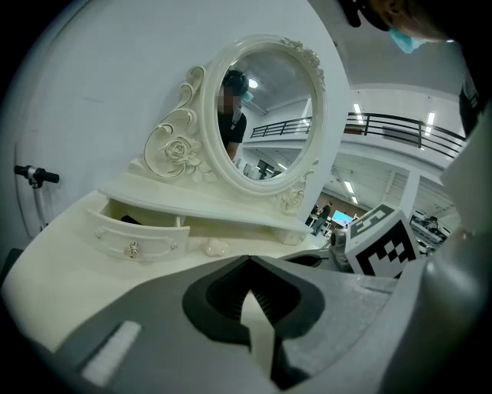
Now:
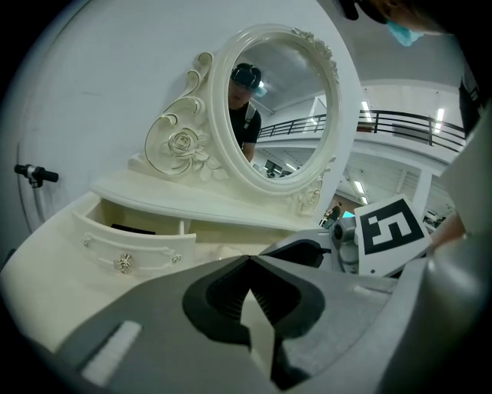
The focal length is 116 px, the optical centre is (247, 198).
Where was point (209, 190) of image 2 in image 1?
[200, 191]
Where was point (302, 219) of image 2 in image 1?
[287, 217]
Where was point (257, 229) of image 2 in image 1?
[244, 226]
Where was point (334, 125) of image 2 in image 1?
[318, 130]
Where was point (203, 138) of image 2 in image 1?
[195, 145]
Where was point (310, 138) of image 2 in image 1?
[301, 139]
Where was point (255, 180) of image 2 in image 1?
[241, 182]
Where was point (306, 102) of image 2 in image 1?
[299, 103]
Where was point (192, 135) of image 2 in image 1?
[186, 143]
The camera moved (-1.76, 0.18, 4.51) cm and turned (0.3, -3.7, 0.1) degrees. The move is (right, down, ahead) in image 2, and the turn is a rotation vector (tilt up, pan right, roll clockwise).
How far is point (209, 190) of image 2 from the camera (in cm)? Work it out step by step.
Same point in image 1: (200, 191)
Lens distortion: small
Without the rotation = (200, 191) rotated by (-0.3, 3.7, -0.1) degrees = (209, 192)
Shift in y = 192 - 190 = 2 px, too small to triangulate
Depth by eye: about 29.5 cm
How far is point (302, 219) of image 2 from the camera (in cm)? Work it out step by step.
Same point in image 1: (287, 217)
Lens distortion: small
Without the rotation = (287, 217) rotated by (-0.3, 3.7, -0.1) degrees = (296, 218)
Shift in x = 296 - 302 = -6 px, too small to triangulate
Depth by eye: about 48.1 cm
